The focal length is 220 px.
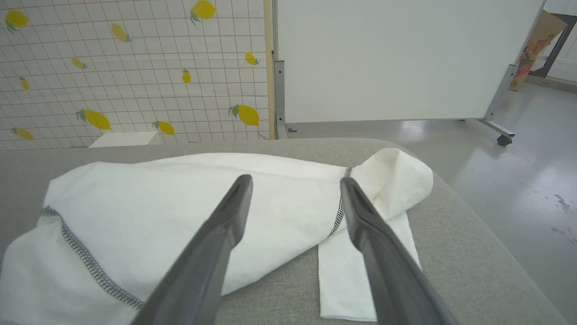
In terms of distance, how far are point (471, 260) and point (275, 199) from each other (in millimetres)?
229

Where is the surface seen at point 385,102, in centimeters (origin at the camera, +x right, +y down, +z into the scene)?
(47.2, -28.7, 106.6)

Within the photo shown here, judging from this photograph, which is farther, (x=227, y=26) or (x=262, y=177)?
(x=227, y=26)

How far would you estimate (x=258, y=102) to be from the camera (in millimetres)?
853

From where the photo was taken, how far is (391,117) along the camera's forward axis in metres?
1.12

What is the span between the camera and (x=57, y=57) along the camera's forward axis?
0.70 m

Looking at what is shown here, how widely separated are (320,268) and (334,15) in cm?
93.0

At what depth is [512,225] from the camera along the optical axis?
2.252 ft

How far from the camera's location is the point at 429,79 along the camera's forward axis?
1.01m

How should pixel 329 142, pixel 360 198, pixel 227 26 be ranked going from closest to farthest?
pixel 360 198, pixel 329 142, pixel 227 26

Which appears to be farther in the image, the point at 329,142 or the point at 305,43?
the point at 305,43

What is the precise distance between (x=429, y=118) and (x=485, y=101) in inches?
11.47

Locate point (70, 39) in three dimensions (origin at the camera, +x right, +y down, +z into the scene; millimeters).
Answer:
(-710, -400, 679)

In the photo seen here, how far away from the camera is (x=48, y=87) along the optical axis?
2.491ft

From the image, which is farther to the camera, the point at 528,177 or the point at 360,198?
the point at 528,177

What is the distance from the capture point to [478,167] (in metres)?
0.93

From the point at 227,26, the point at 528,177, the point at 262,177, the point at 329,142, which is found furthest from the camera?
the point at 528,177

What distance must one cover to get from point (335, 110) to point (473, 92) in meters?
0.69

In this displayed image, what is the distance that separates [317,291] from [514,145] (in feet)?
4.68

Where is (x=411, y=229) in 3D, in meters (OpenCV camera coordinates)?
(0.150, 0.083, 0.265)

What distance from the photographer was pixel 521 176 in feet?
2.87

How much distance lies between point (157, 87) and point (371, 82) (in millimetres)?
887

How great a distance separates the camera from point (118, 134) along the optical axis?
88.6 cm
